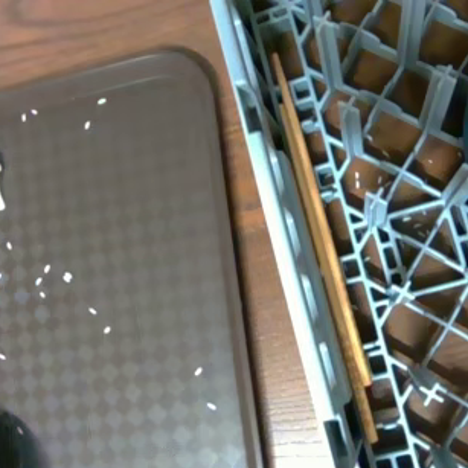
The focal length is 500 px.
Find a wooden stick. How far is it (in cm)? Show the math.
Pixel: (359, 368)
Edge pixels: (273, 54), (376, 438)
Apparent size = sqrt((376 - 273)**2 + (438 - 54)**2) = 398 px
Actual size ~ 27.7 cm
Distance from the camera = focal length * actual size / apparent size = 500 * 27.7 / 398 = 34.8 cm
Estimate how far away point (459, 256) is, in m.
0.32
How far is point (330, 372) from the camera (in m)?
0.27
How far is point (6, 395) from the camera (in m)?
0.40
